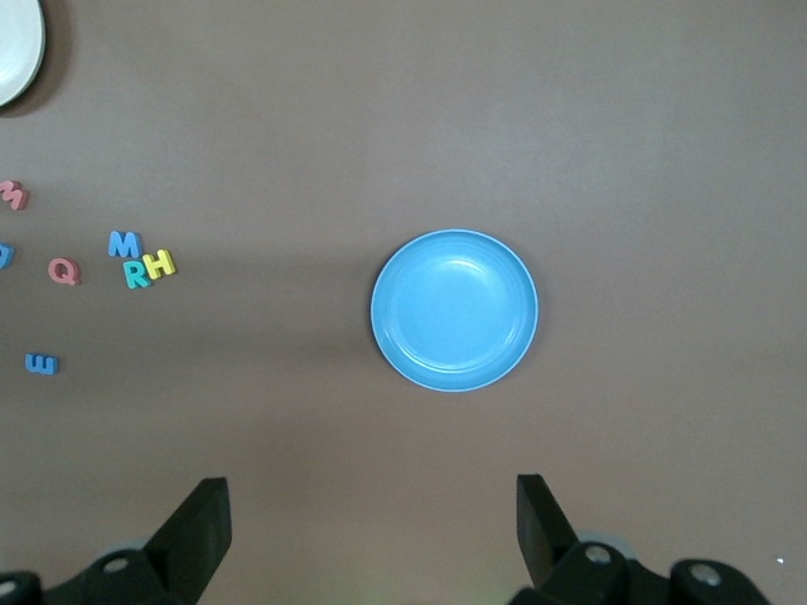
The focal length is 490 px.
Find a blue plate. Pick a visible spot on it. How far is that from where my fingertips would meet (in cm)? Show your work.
Where the fingertips would meet: at (373, 482), depth ~ 16.4 cm
Blue plate: at (455, 296), depth ~ 59.2 cm
Ahead = object depth - fingertip depth = 59.2 - 16.4 = 42.8 cm
Right of the fingertips ~ 7.1 cm
Down from the fingertips ~ -6.9 cm
Straight-line distance = sqrt(ahead**2 + right**2 + down**2) = sqrt(42.8**2 + 7.1**2 + (-6.9)**2) = 43.9 cm
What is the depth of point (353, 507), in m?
0.662
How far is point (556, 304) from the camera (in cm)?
59.5
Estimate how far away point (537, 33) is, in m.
0.538
